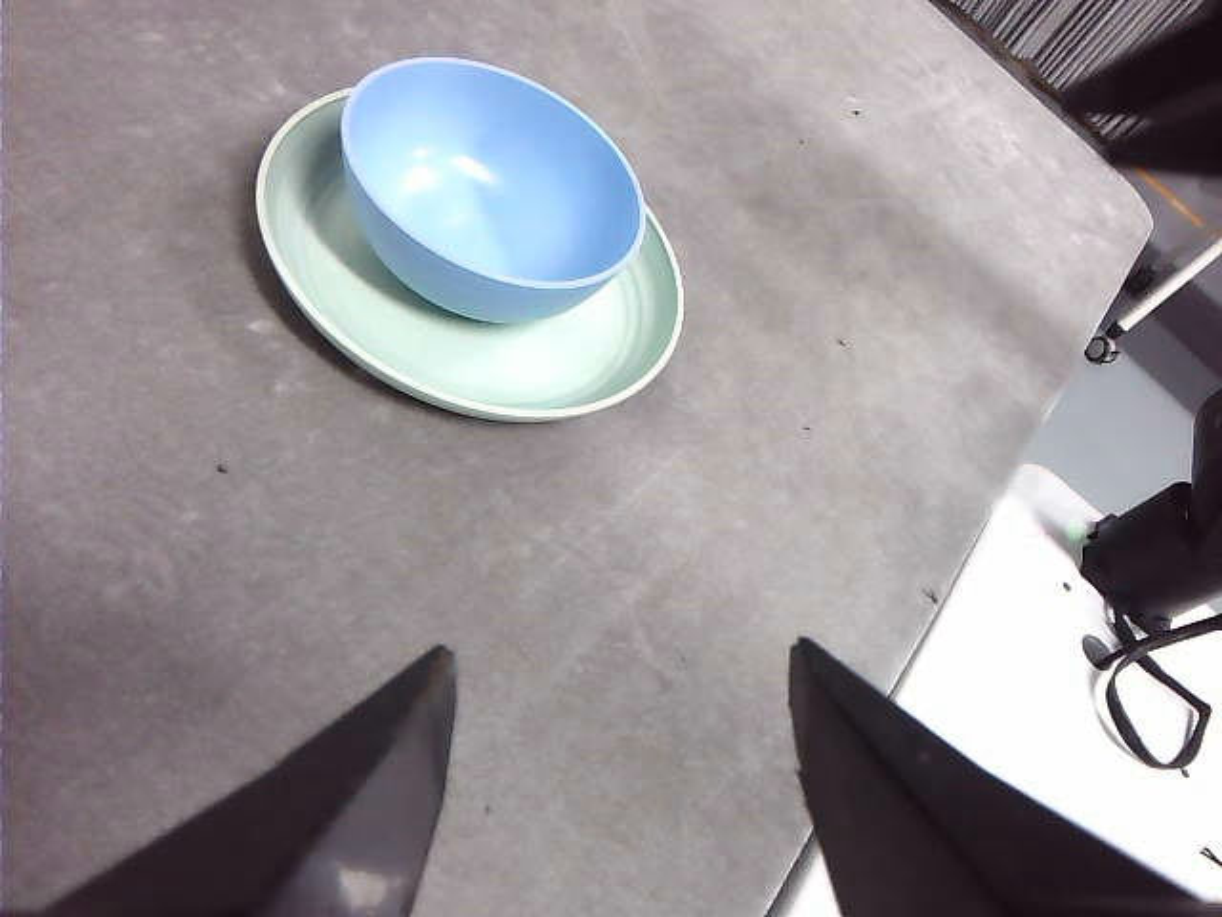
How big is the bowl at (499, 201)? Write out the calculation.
Actual span ~ 13.4 cm
Opposite edges: (370, 74), (589, 293)
Span in the image = sqrt((589 - 370)**2 + (293 - 74)**2) = 310 px
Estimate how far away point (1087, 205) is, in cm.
78.4
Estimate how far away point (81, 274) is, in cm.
33.6
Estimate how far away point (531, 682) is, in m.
0.326
